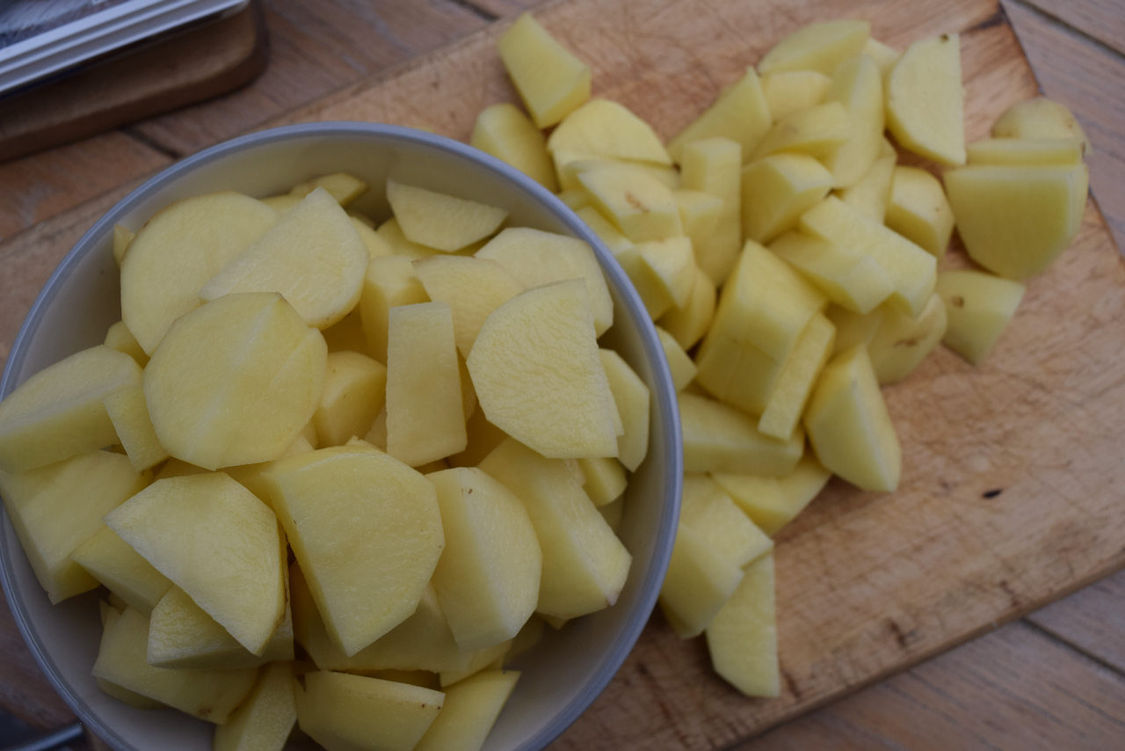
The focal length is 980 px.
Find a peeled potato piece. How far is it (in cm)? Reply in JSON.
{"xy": [365, 529], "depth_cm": 26.9}
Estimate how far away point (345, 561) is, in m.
0.269
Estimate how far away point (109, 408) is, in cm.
27.3
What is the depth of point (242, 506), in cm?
27.1
